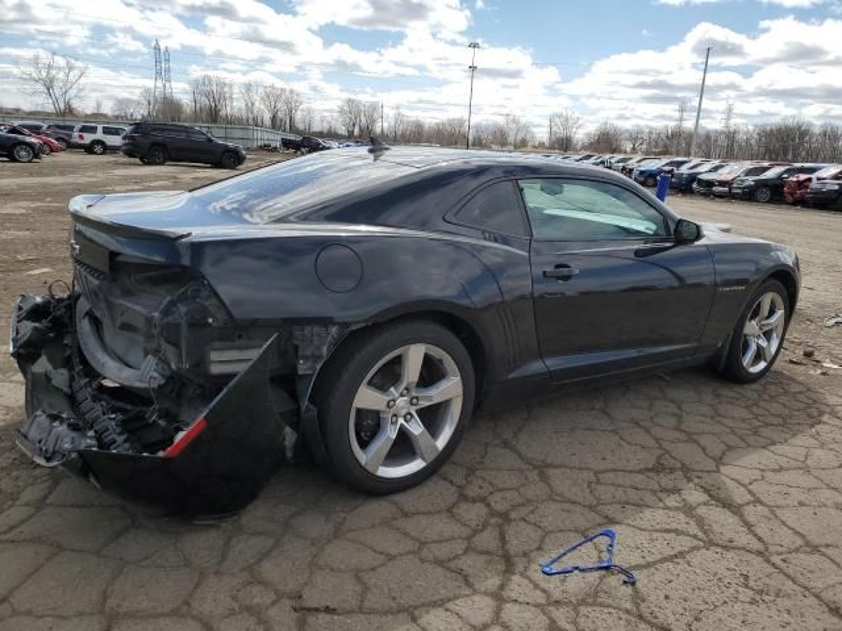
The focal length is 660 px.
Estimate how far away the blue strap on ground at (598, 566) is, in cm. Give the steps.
Edge pixels: (540, 567), (637, 579)
Physical span ≈ 37.2 cm
Apparent span = sqrt((637 - 540)^2 + (579 - 567)^2) = 98 px
Distance from the camera = focal length * physical span / apparent span = 660 * 37.2 / 98 = 250.5 cm
